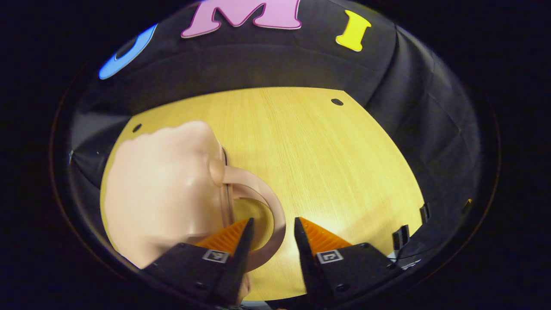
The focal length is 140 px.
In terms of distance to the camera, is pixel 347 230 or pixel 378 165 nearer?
pixel 347 230

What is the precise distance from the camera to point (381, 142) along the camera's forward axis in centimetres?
37.8

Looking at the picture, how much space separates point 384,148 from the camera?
360 mm

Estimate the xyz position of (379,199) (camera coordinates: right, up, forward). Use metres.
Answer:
(0.256, -0.114, 0.251)

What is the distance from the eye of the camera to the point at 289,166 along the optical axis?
0.29 meters

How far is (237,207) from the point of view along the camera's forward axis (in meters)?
0.23

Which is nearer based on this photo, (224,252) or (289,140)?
(224,252)

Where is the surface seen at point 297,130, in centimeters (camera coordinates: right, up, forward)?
(5.9, 8.3, 35.3)

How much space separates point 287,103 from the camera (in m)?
0.42

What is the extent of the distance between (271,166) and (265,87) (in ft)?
1.22

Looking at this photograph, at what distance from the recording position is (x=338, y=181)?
0.899 feet

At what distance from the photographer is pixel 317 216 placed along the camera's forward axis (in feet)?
0.75

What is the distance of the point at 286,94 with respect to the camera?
45.3cm

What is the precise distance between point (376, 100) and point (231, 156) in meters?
0.75

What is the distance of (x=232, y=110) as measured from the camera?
15.06 inches

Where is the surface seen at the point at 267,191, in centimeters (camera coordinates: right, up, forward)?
(-0.9, -4.5, 15.8)

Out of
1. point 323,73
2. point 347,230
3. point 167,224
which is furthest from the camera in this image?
point 323,73

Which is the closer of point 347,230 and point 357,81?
point 347,230

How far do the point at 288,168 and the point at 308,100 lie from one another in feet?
1.07

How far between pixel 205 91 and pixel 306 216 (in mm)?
534

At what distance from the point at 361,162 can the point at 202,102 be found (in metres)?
0.55

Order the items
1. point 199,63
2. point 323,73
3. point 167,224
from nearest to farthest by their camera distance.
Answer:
1. point 167,224
2. point 199,63
3. point 323,73

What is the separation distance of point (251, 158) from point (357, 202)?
0.847 feet
